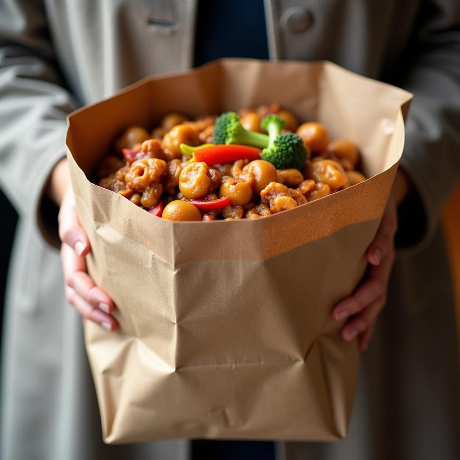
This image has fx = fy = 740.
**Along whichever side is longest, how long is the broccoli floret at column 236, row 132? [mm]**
45 millimeters

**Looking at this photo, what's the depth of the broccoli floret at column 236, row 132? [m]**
0.584 meters

